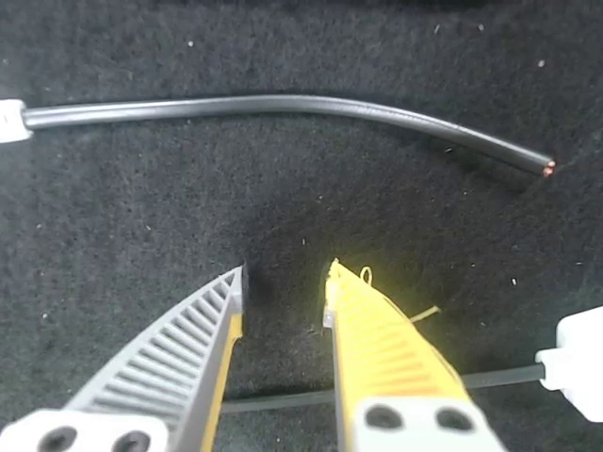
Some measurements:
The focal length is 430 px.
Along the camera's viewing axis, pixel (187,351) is 4in out.
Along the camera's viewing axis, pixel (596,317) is 5in out.
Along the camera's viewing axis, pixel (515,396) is 6in out.
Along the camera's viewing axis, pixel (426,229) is 5in out.
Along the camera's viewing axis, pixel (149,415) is 3in out.
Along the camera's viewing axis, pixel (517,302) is 5in out.
